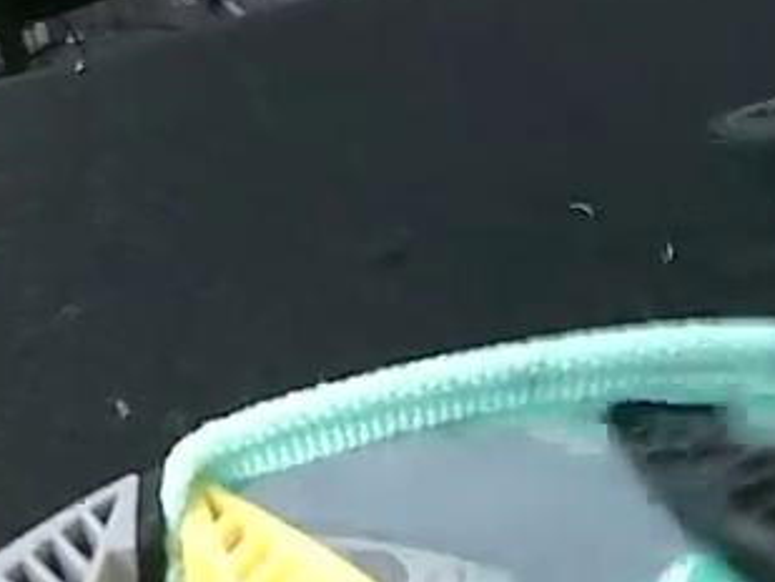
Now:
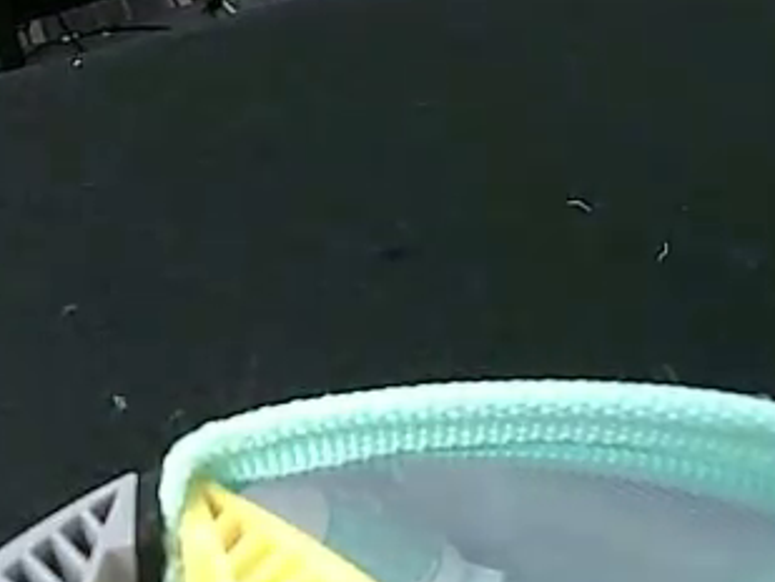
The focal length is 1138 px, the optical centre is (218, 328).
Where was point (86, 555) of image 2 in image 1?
[87, 557]
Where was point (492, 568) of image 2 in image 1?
[490, 570]
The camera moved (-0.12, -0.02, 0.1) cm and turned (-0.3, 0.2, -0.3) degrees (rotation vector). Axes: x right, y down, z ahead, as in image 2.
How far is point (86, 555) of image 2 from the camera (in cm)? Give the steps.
In image 1: (87, 557)
Lens distortion: small
Without the rotation = (87, 557) rotated by (0.3, -0.2, 0.3) degrees = (82, 550)
Parallax in y = 550 − 555 = -5 px, too small to triangulate
Estimated depth ≈ 12.8 cm
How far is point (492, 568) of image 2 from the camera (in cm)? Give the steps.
In image 1: (490, 570)
Lens distortion: small
Without the rotation = (490, 570) rotated by (0.3, -0.2, 0.3) degrees = (484, 565)
Parallax in x = 484 − 492 = -8 px, too small to triangulate
Estimated depth ≈ 18.9 cm
